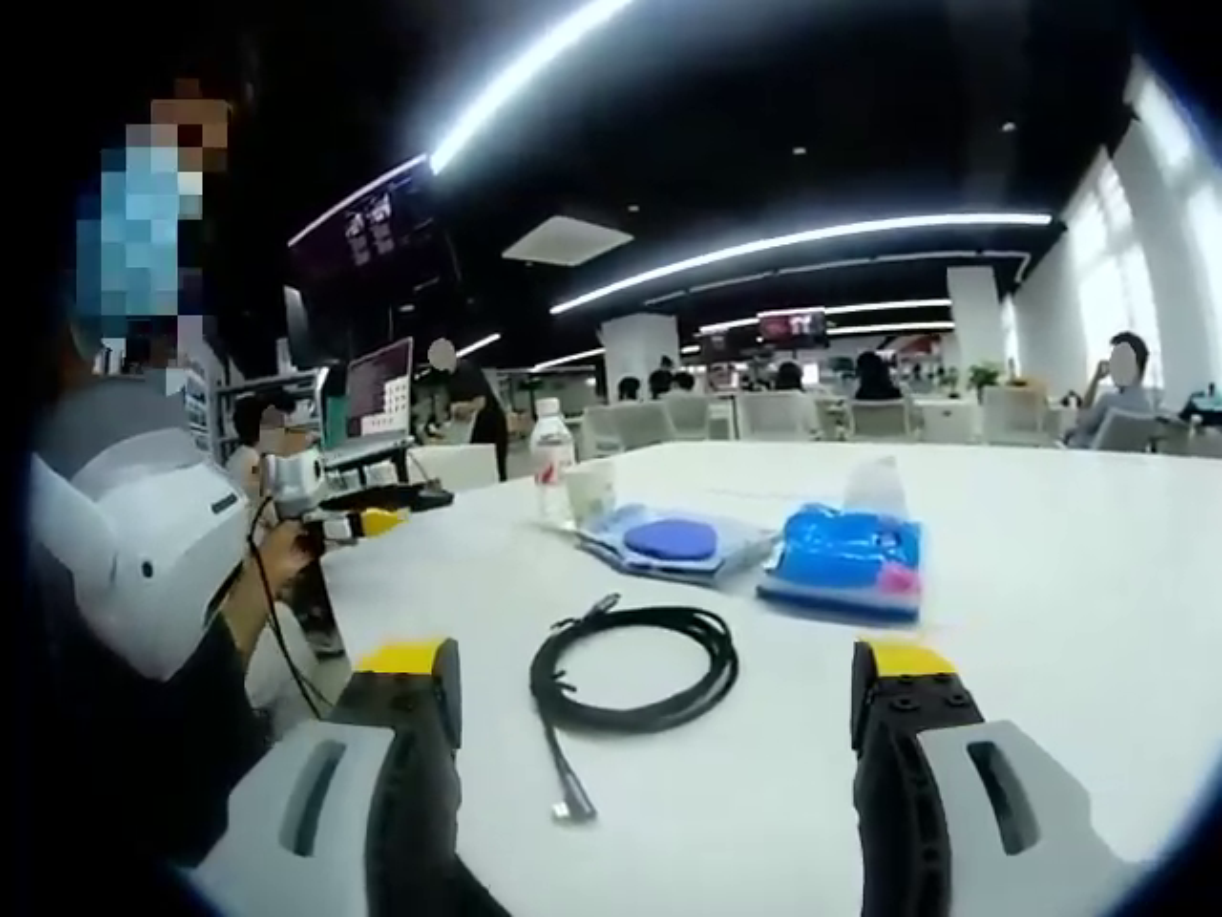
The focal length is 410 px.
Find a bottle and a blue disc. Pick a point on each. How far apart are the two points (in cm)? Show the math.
Bottle: at (554, 457), depth ≈ 53.7 cm
Blue disc: at (669, 539), depth ≈ 43.2 cm
Difference in the image plane ≈ 17.4 cm
Depth difference = 53.7 − 43.2 = 10.5 cm
Total distance = √(difference in the image plane² + depth difference²) = √(17.4² + 10.5²) = 20.3 cm
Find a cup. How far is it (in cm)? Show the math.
Position in the image: (592, 478)
Edge pixels: (567, 498), (614, 490)
Span in the image = √((614 − 567)² + (498 − 490)²) = 48 px
Real span ≈ 6.1 cm
Depth = focal length × real span / span in the image = 410 × 6.1 / 48 = 52.1 cm
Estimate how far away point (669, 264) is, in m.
4.546
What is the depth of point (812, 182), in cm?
303.2
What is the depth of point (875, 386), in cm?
291.9
